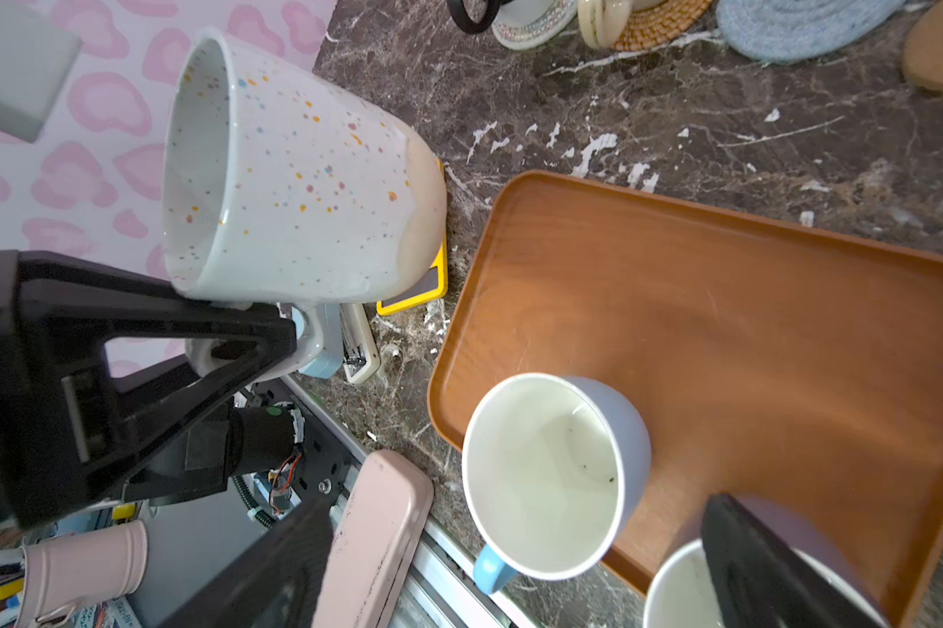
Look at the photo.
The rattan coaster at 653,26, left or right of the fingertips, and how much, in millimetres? right: 110 mm
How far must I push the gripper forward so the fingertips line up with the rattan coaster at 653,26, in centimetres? 28.7 cm
